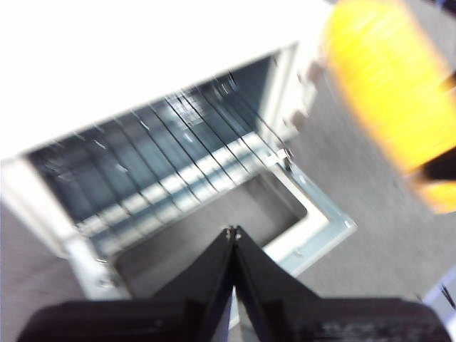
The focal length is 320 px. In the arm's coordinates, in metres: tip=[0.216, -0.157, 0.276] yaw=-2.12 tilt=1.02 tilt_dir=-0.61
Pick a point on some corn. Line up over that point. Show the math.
Corn: pixel (388, 85)
Going straight down, the gripper lands: below the picture
Error right in the picture: about 0.084 m
Error up in the picture: about 0.094 m
Picture right, in the arm's axes = (cos(yaw), sin(yaw)) = (cos(-2.12), sin(-2.12)) = (-0.522, -0.853)
Picture up, in the arm's axes = (-sin(yaw), cos(yaw)) = (0.853, -0.522)
Move = error right * picture right + error up * picture up = 0.084 * (-0.522, -0.853) + 0.094 * (0.853, -0.522) = (0.036, -0.121) m
Goal = tip + move = (0.216, -0.157) + (0.036, -0.121) = (0.252, -0.278) m
Length of the move = sqrt(0.036^2 + (-0.121)^2) = 0.126 m
Lined up to begin with (within 0.02 m)? 0.126 >= 0.02, so no
